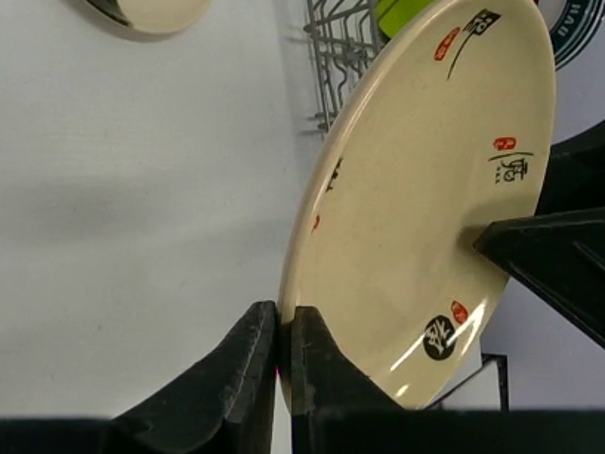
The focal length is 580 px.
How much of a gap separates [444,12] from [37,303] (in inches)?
10.95

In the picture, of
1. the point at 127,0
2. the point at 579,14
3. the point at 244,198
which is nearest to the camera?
the point at 127,0

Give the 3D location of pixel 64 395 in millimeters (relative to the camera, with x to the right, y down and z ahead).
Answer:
(-140, 99, 337)

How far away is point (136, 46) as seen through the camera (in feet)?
1.282

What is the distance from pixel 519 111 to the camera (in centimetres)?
20.5

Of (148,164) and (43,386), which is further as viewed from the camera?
(148,164)

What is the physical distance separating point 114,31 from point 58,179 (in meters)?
0.107

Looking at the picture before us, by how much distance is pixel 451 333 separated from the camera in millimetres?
228

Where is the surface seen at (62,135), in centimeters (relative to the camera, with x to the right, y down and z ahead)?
(-14.3, -5.4, 34.6)

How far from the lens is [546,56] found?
0.191 meters

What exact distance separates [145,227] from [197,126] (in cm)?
8.9

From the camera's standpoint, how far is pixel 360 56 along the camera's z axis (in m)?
0.600

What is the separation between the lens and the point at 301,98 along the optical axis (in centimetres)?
52.5

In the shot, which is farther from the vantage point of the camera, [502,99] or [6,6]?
[6,6]

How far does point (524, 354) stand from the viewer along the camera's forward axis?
846mm

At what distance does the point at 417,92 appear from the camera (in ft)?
0.551

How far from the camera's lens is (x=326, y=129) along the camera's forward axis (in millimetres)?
549

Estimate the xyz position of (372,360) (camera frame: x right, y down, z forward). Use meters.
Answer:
(0.024, 0.046, 0.200)

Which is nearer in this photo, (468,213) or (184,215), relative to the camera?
(468,213)

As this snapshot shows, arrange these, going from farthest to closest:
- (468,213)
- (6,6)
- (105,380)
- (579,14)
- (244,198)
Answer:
1. (579,14)
2. (244,198)
3. (105,380)
4. (6,6)
5. (468,213)

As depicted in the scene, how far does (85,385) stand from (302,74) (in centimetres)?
32.3

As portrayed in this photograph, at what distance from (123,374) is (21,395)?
2.59 inches

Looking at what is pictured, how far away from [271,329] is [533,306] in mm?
789
